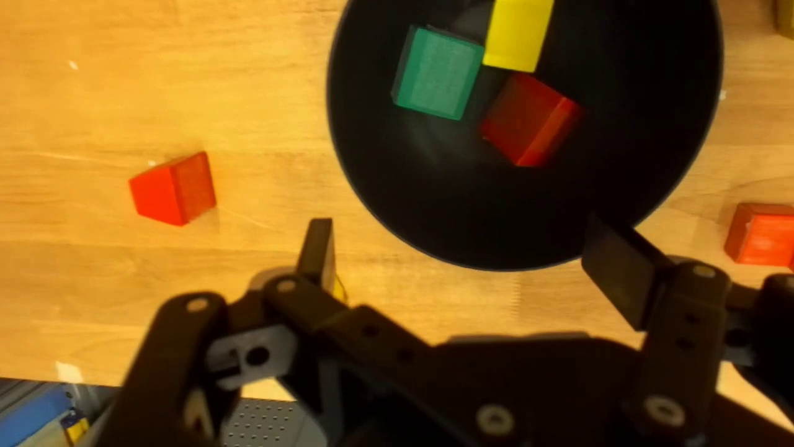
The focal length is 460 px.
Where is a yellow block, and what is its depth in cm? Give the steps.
Location: (518, 34)
Opposite edges: (488, 26), (545, 37)
Span in the image = sqrt((545 - 488)**2 + (37 - 26)**2) = 58 px
Real span ~ 2.9 cm
Distance = focal length * real span / span in the image = 460 * 2.9 / 58 = 23.0 cm
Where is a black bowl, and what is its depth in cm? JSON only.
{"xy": [496, 229], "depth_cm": 25.3}
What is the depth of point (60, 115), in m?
0.330
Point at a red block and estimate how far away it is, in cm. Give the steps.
Location: (526, 121)
Opposite edges: (505, 156), (551, 87)
Span in the image = sqrt((551 - 505)**2 + (156 - 87)**2) = 83 px
Real span ~ 4.4 cm
Distance = focal length * real span / span in the image = 460 * 4.4 / 83 = 24.4 cm
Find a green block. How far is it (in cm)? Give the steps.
Location: (439, 77)
Opposite edges: (423, 112), (449, 33)
Span in the image = sqrt((449 - 423)**2 + (112 - 33)**2) = 83 px
Real span ~ 4.2 cm
Distance = focal length * real span / span in the image = 460 * 4.2 / 83 = 23.3 cm
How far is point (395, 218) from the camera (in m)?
0.239
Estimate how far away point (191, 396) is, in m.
0.079
